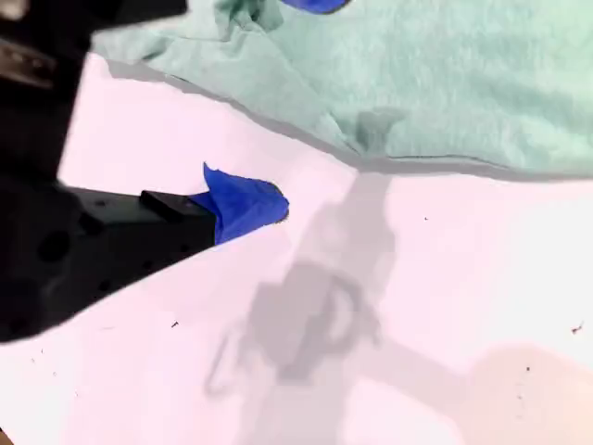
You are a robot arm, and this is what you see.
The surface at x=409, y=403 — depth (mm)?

By my estimate, the surface at x=409, y=403 is 114 mm from the camera.

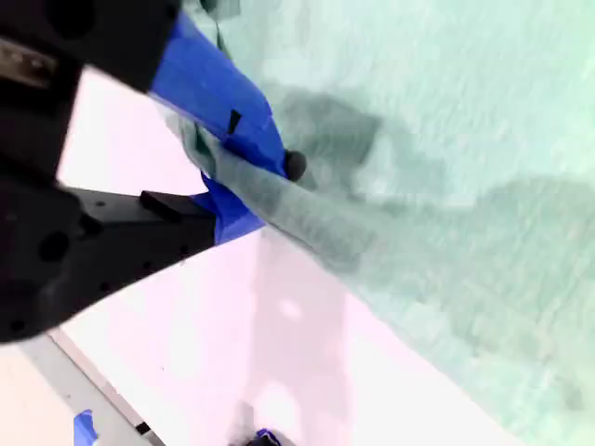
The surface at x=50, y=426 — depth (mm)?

By my estimate, the surface at x=50, y=426 is 323 mm from the camera.

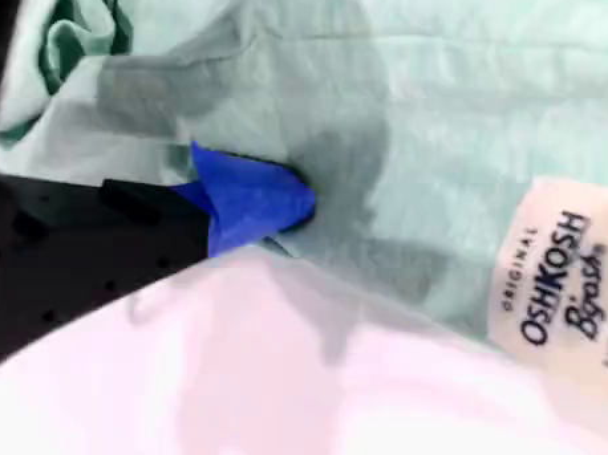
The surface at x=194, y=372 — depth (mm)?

By my estimate, the surface at x=194, y=372 is 135 mm from the camera.

